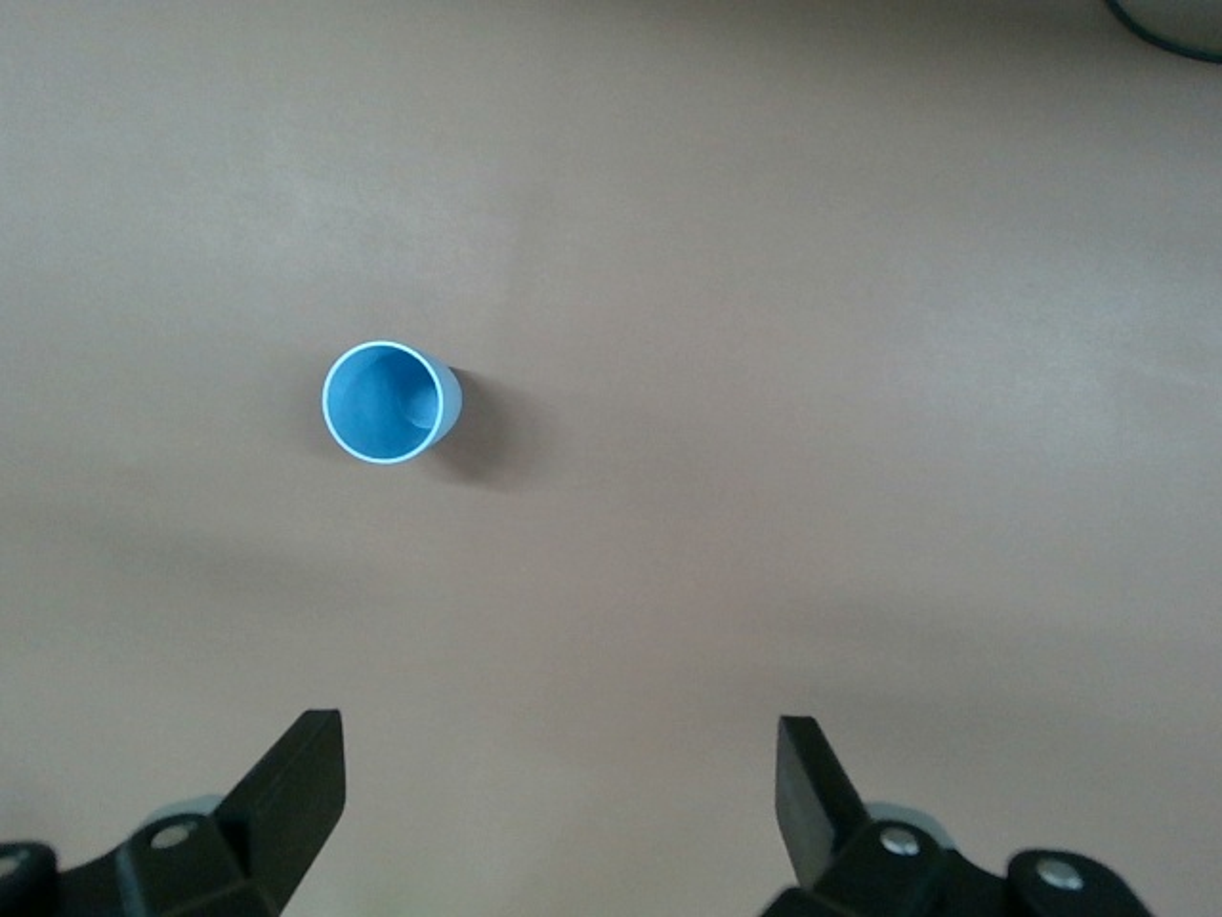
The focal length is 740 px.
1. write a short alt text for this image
A cup sits on a plain surface in front of an open two-fingered gripper.
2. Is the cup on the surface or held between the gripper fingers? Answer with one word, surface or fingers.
surface
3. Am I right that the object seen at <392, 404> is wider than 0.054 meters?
Yes
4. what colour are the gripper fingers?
black
